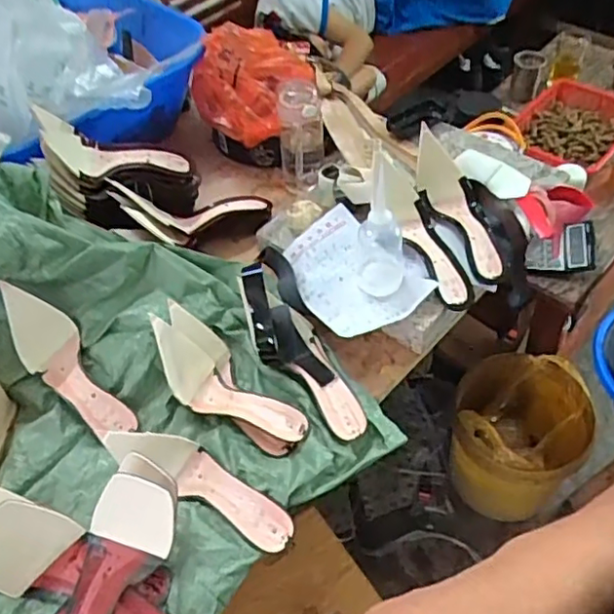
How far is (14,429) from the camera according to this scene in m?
0.788

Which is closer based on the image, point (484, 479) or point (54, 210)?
point (54, 210)

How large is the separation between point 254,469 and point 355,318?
0.228m

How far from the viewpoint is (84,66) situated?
1050 mm

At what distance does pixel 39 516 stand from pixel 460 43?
83.93 inches

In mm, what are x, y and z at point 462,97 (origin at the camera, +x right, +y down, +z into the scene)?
(315, -423, 1264)

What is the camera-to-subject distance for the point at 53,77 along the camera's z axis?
3.197ft

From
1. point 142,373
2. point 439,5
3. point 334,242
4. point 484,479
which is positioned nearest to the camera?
point 142,373

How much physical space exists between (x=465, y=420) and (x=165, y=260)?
69.4cm

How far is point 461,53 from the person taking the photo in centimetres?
231.0

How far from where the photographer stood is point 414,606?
0.265 metres

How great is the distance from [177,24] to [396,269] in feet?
2.112

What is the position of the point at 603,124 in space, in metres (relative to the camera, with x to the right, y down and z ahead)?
(0.683, -0.421, 1.438)

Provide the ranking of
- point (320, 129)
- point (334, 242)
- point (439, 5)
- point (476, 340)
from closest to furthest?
point (334, 242) < point (320, 129) < point (476, 340) < point (439, 5)

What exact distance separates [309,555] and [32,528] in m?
0.439

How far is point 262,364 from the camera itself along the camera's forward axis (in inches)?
31.16

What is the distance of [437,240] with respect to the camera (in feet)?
2.835

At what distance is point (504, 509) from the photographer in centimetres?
136.8

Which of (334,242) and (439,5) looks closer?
(334,242)

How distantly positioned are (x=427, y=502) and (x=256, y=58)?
1.002 metres

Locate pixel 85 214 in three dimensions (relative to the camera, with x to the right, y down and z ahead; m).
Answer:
(-0.328, -0.136, 0.923)

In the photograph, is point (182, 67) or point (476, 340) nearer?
point (182, 67)

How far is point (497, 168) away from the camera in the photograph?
92.8 cm
